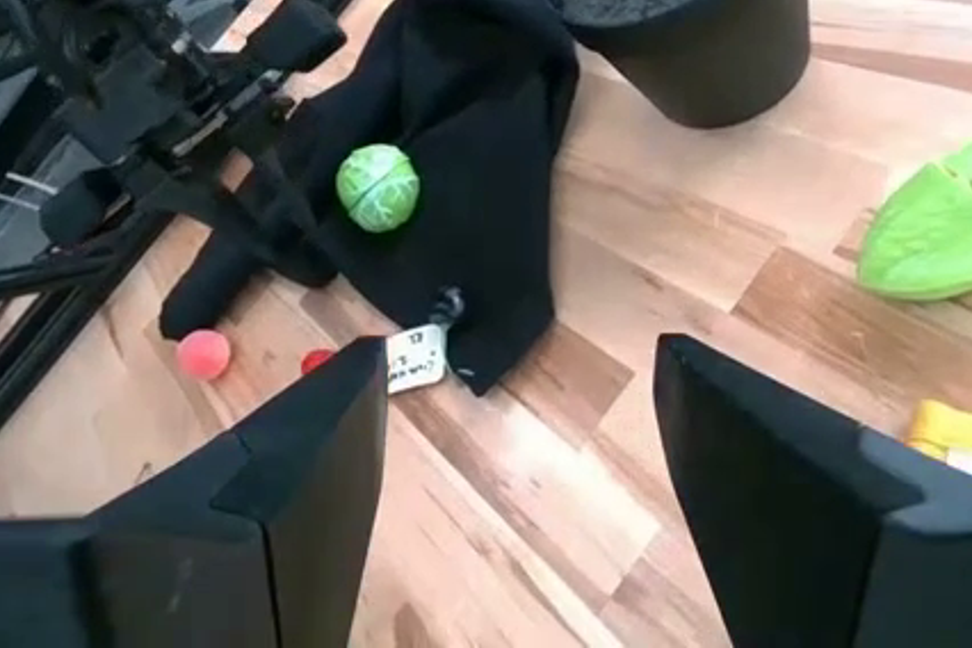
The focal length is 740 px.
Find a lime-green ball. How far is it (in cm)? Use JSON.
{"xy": [375, 185], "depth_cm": 44.6}
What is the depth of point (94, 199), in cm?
39.1
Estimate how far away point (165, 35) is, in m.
0.368
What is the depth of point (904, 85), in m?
0.330
